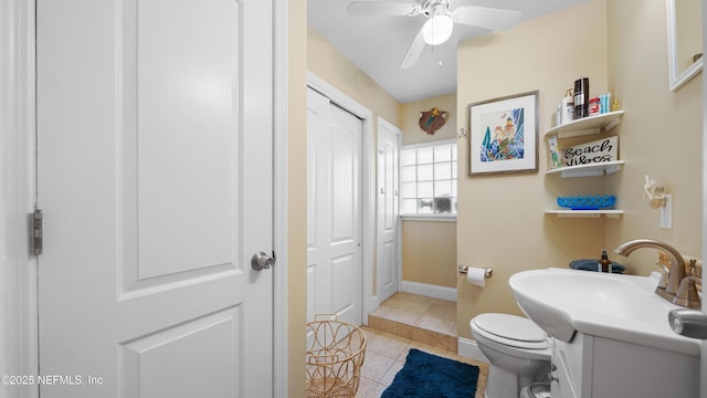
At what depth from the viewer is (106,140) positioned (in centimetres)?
61

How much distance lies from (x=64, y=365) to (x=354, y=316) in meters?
2.01

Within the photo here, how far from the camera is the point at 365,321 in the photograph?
2.40 m

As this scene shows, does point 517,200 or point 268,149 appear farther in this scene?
point 517,200

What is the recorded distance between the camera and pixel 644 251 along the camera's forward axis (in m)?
1.14

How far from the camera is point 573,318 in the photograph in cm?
65

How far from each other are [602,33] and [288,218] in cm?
216

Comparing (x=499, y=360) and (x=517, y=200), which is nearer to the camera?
(x=499, y=360)

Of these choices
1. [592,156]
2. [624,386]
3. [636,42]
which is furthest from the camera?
[592,156]

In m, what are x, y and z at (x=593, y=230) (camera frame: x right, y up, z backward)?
(1.50, -0.20, -1.59)

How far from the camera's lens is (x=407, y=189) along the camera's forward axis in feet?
10.4

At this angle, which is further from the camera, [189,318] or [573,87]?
[573,87]

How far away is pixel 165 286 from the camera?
28.0 inches

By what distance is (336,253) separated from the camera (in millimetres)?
2098

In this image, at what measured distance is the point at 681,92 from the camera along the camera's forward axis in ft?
2.90

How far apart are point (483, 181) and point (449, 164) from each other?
3.37 feet

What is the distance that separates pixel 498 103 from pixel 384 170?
1221 mm

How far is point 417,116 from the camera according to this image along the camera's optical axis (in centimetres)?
304

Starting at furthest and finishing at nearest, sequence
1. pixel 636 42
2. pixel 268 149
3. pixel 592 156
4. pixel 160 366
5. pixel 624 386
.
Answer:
pixel 592 156, pixel 636 42, pixel 268 149, pixel 160 366, pixel 624 386

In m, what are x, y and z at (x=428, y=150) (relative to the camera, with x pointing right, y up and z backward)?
(0.89, 0.57, -3.02)

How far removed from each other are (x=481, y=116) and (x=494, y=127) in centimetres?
13

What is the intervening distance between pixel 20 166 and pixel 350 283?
206 cm

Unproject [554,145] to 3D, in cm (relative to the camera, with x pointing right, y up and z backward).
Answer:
(129, 35, -164)
